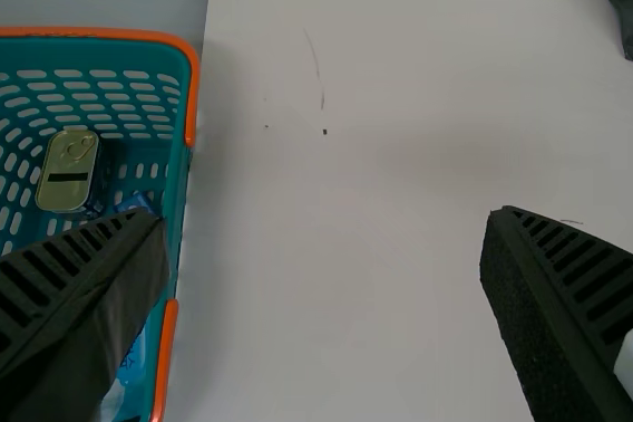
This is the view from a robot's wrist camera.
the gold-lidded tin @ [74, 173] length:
0.10 metres.
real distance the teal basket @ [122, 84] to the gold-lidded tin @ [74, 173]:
0.12 metres.
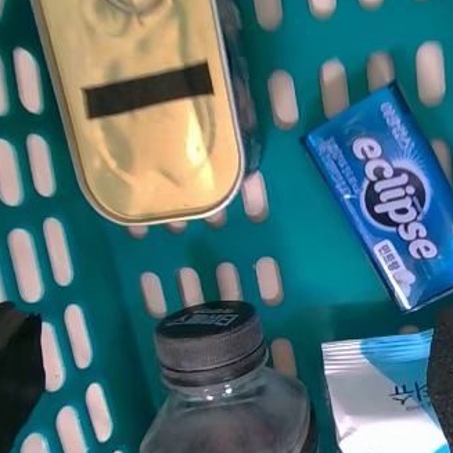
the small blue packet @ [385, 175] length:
0.07 metres.
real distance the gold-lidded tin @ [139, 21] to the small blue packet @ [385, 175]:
0.09 metres.
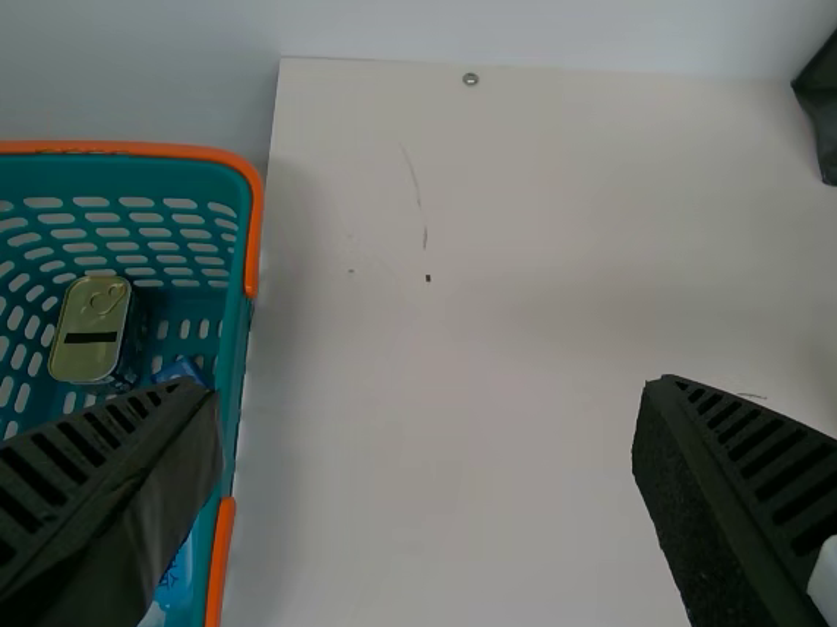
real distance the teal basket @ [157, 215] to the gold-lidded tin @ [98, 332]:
0.12 metres.
